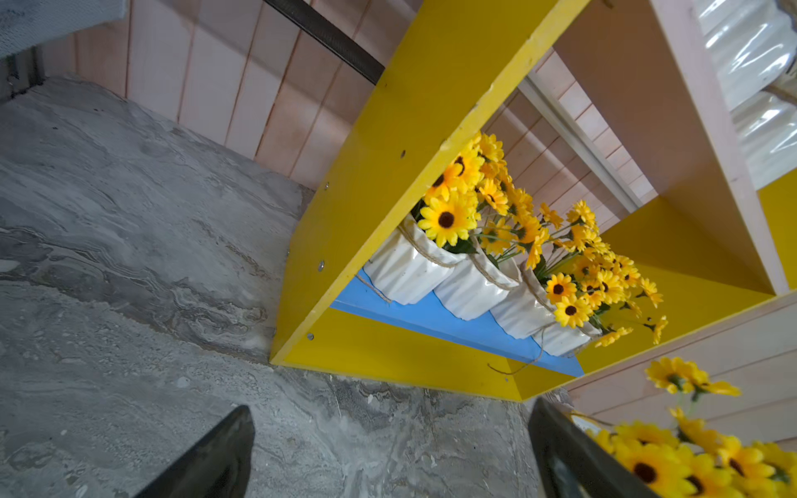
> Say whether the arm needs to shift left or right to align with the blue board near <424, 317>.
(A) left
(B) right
B
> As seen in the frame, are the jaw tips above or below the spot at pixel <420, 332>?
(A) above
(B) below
B
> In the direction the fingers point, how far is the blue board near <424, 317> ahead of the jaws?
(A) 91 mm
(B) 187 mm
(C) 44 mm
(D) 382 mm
B
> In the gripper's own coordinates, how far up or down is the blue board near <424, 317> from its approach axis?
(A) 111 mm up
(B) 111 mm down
B
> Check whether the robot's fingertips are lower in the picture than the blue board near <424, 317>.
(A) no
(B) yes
B
